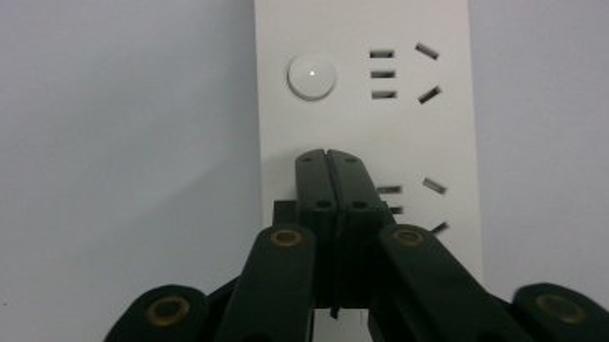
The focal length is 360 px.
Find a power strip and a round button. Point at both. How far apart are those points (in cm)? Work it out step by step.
Power strip: pixel (365, 60), depth ≈ 11.3 cm
Round button: pixel (311, 68), depth ≈ 11.1 cm
Offset across the image ≈ 1.8 cm
Depth offset = 11.3 - 11.1 = 0.2 cm
Straight-line distance = √(offset across the image² + depth offset²) = √(1.8² + 0.2²) = 1.8 cm
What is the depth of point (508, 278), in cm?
14.3
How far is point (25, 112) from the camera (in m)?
0.14
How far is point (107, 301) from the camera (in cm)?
13.7
